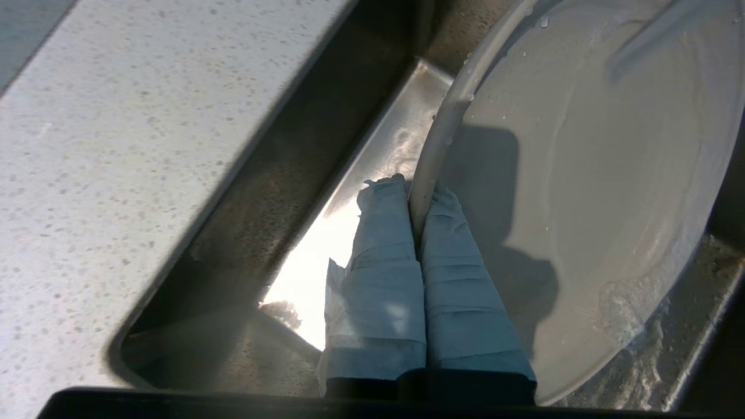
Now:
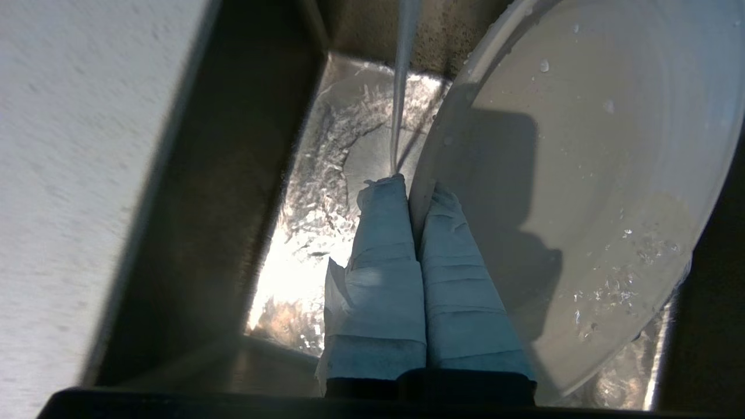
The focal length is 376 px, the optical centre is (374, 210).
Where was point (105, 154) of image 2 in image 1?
[211, 102]
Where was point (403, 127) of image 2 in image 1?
hidden
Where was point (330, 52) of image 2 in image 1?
[422, 59]
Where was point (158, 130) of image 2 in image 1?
[271, 95]
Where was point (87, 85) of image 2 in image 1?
[212, 26]
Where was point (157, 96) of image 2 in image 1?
[280, 61]
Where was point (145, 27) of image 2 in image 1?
out of view
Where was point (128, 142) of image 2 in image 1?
[238, 98]
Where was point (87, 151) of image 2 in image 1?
[194, 93]
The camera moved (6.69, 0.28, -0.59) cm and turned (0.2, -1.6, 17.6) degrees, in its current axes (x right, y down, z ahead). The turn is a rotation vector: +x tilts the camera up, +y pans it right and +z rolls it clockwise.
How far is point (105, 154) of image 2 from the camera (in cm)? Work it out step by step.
Match in image 1: (211, 102)
Lens distortion: small
With the camera's turn undone = (211, 102) rotated by (-0.2, 1.6, -17.6) degrees = (199, 157)
Shift in x = 199 - 105 = 94 px
Pixels from centre = 199 - 374 = -175 px
Depth = (focal length * move right - pixels from centre * move ahead) / shift = (376 * 6.69 - (-175) * (-0.59)) / 94 = (2515.44 - 103.25) / 94 = 2412.19 / 94 = 25.7 cm
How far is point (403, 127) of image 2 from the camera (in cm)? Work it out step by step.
Match in image 1: hidden, so can't triangulate
Estimated depth ~ 46.7 cm
